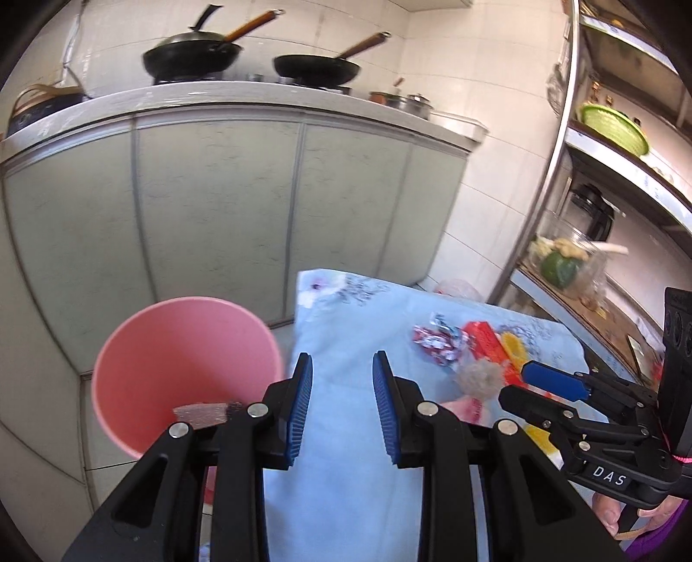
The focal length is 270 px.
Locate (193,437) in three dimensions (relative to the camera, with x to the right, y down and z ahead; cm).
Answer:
(-4.6, 4.4, 6.2)

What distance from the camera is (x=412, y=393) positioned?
88 mm

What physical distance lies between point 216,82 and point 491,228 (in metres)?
1.08

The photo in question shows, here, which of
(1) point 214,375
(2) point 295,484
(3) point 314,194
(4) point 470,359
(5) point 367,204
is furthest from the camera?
(5) point 367,204

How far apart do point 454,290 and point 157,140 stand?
113.9cm

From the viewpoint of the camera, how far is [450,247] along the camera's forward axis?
1178 millimetres

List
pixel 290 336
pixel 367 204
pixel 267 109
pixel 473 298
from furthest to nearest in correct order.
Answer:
1. pixel 473 298
2. pixel 290 336
3. pixel 367 204
4. pixel 267 109

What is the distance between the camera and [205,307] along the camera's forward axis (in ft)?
1.04

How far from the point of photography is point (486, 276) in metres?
1.05

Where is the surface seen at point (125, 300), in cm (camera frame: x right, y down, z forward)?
(-57.0, 2.0, 51.7)

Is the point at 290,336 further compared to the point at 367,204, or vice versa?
the point at 290,336

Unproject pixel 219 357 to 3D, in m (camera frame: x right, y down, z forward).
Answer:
(-0.185, 0.095, 0.353)

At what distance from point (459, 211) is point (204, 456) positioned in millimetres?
1238

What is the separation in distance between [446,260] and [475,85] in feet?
2.83

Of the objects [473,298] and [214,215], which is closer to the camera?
[214,215]

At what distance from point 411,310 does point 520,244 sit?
400mm

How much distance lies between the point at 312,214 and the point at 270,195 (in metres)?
0.15

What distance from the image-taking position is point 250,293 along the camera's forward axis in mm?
766

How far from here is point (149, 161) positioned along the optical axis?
0.39 m

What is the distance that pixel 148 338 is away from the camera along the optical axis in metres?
0.28

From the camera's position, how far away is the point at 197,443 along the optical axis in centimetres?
6.4

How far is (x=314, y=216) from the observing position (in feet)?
2.42

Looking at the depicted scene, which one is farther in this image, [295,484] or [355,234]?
[355,234]
